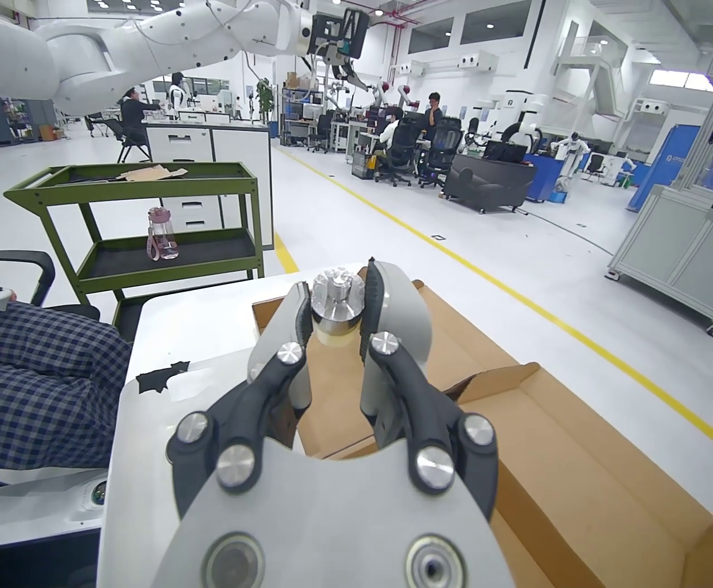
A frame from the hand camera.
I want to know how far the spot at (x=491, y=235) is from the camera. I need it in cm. 288.7
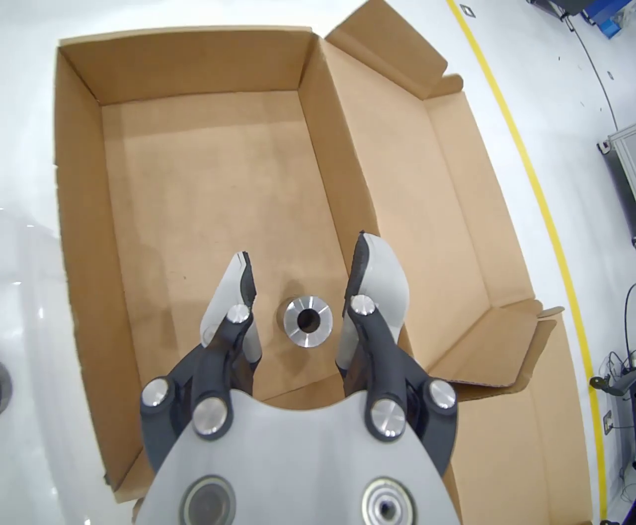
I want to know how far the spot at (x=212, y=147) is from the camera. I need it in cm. 23.4
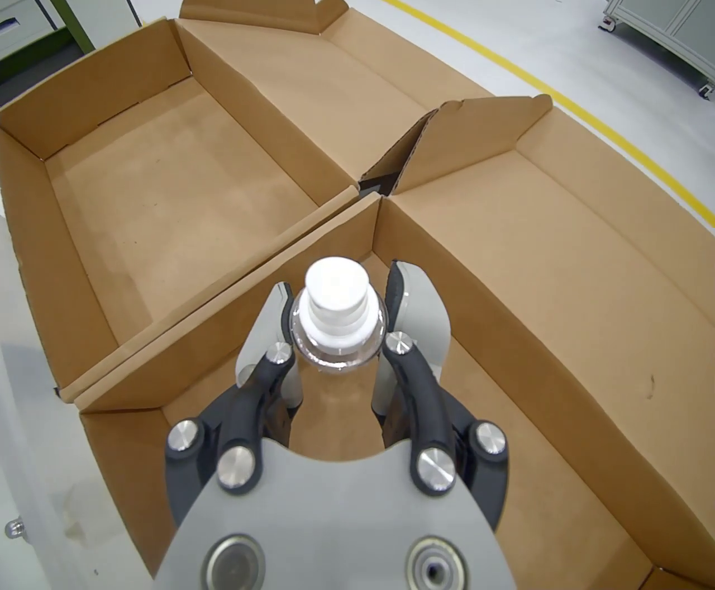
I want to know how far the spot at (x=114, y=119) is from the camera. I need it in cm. 29.6
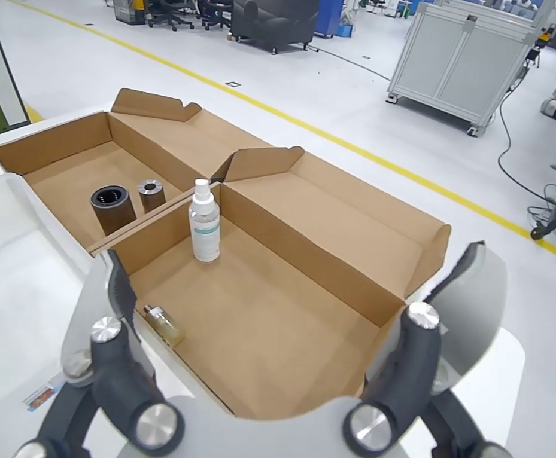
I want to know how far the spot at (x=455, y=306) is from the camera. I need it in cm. 8.4
